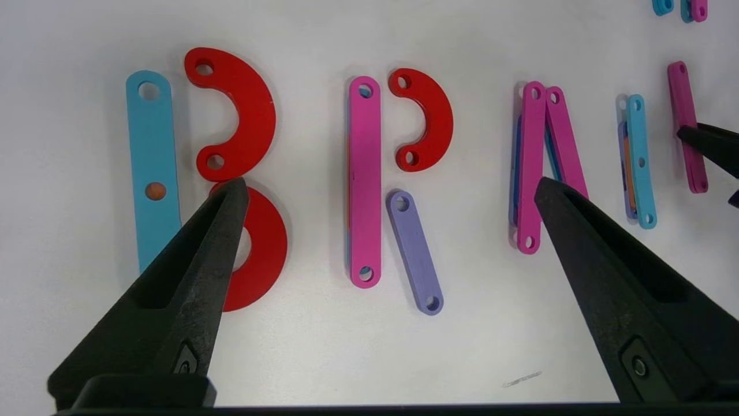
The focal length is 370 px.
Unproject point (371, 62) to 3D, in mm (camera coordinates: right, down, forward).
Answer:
(4, -93, 244)

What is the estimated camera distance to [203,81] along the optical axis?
0.20m

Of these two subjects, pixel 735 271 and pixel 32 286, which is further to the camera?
pixel 735 271

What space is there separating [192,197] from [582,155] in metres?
0.30

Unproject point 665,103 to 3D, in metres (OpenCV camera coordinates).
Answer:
(0.292, -0.099, 0.359)

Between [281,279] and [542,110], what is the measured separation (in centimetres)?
22.8

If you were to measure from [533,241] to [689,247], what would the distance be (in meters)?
0.22

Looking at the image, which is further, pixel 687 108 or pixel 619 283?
pixel 687 108

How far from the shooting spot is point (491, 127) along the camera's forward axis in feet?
0.92

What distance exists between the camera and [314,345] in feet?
0.75

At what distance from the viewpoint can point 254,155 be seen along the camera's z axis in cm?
20.9

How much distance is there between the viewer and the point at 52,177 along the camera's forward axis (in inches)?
7.14

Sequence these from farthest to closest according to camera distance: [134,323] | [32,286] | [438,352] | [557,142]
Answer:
[557,142] → [438,352] → [32,286] → [134,323]

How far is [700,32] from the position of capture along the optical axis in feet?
1.25

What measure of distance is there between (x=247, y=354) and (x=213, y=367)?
0.76 inches

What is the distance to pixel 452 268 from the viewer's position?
0.27 m

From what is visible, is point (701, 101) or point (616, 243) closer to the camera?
point (616, 243)

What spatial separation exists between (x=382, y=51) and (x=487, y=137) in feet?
0.33

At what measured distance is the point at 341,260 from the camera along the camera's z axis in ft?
0.77

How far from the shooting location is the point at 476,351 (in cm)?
27.4

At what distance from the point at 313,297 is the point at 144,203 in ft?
0.35

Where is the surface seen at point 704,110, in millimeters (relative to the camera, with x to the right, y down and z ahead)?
(351, -98, 383)

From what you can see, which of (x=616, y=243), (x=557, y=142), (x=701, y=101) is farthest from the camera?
(x=701, y=101)
